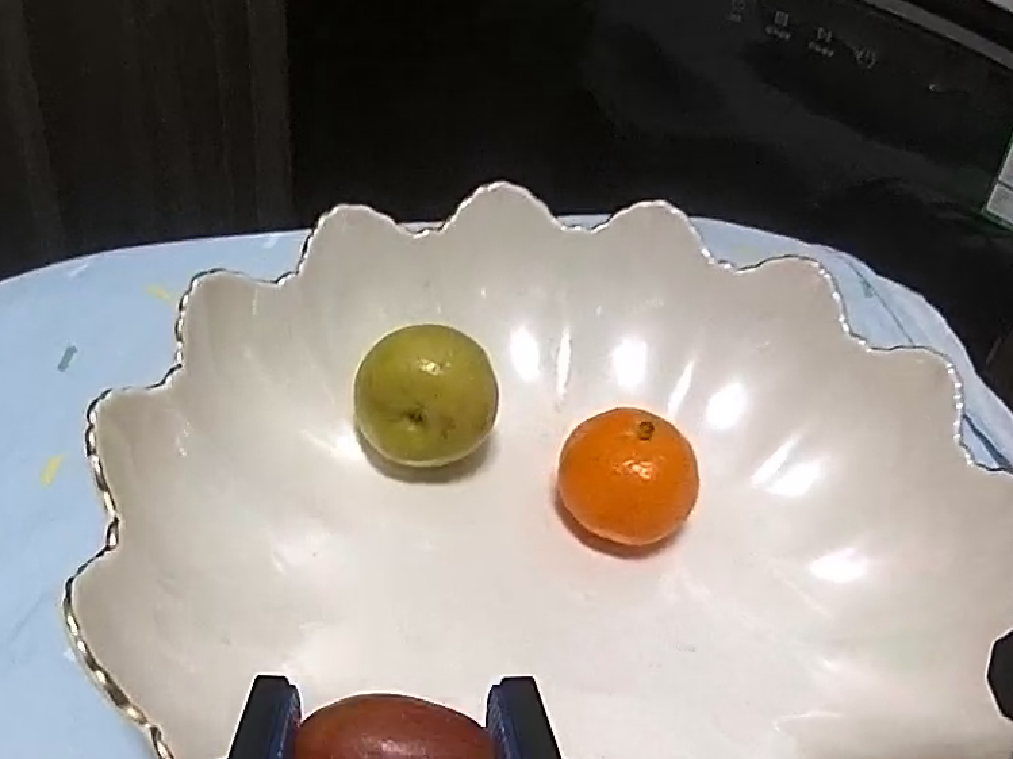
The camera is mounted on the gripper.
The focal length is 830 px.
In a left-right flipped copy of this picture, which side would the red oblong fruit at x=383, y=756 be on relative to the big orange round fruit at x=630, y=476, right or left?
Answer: right
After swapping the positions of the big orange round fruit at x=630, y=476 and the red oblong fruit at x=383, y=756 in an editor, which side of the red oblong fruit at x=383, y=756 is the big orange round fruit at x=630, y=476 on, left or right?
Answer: left
